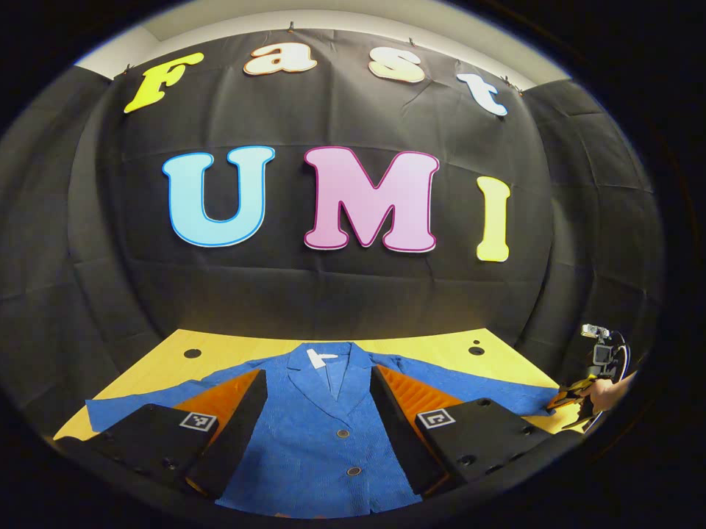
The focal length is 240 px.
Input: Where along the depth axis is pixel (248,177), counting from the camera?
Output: 0.543 m.
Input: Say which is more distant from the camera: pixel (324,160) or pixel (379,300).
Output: Pixel (379,300).
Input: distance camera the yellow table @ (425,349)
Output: 0.676 m.
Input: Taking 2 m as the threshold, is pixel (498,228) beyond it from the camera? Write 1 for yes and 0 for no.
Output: 0
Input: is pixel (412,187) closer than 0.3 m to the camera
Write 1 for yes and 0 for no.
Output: 0
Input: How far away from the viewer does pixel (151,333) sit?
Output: 0.636 m.
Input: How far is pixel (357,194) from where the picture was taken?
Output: 0.612 m.
